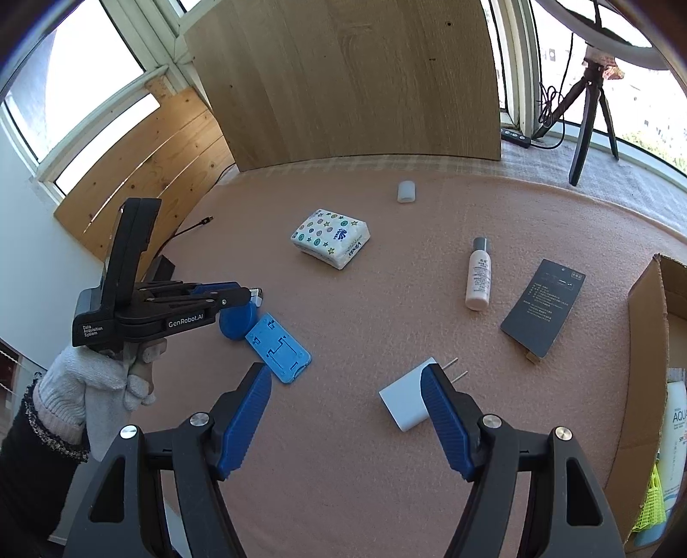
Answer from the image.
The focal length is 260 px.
The surface at (x=257, y=110) is at a depth of 395 mm.
In this image, the depth of the white charger at (x=406, y=401) is roughly 168 mm.
Between the disc at (x=234, y=322) and the small bottle at (x=479, y=279), the more distant from the lens is the disc.
The white capsule at (x=406, y=191) appears at a camera distance of 298 mm.
Relative to the camera, the surface at (x=366, y=319) is deeper than the surface at (x=424, y=493) by 93 mm.
Comparing the surface at (x=272, y=88) with the dark booklet at (x=543, y=307), the nearer to the camera is the dark booklet at (x=543, y=307).
Looking at the surface at (x=454, y=406) and the surface at (x=386, y=475), the one further back is the surface at (x=386, y=475).
Judging by eye, the surface at (x=370, y=339) is 226 mm from the camera.
